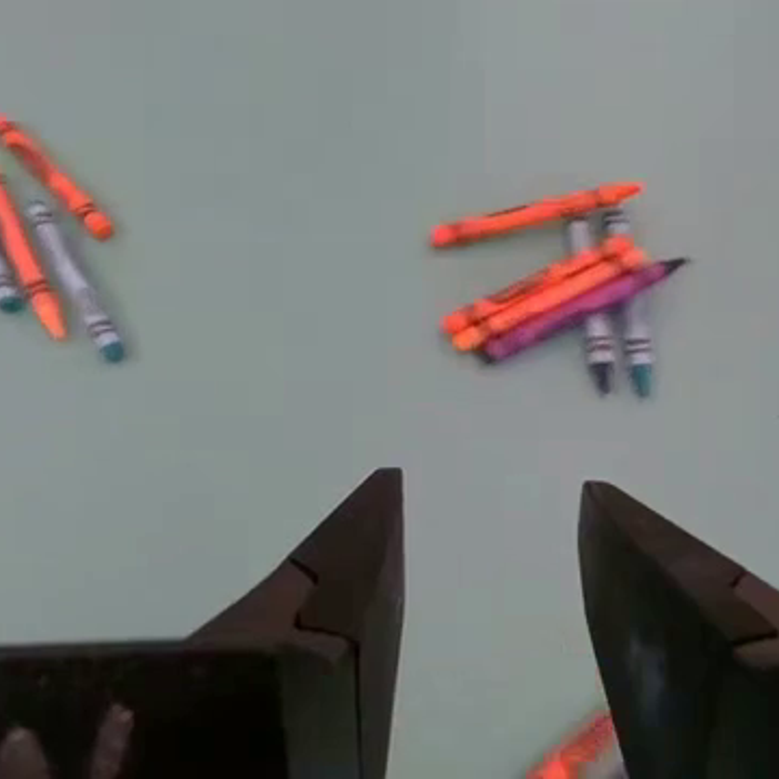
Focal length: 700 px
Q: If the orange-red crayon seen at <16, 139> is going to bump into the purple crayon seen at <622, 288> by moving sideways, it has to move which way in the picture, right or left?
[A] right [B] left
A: A
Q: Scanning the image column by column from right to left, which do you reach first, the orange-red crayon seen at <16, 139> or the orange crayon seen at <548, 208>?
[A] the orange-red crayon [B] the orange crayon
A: B
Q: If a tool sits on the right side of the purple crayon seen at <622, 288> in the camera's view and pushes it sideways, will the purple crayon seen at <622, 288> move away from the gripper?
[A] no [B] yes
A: A
